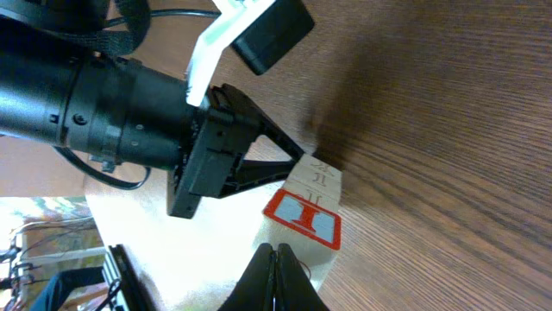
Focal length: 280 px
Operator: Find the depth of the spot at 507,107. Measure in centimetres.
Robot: 14.2
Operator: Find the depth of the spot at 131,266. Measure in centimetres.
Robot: 47.5
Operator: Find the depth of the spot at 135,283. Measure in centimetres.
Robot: 45.0
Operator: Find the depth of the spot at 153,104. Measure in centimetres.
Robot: 14.6
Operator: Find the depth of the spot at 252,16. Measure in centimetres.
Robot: 13.3
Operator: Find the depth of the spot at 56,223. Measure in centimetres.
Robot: 198.4
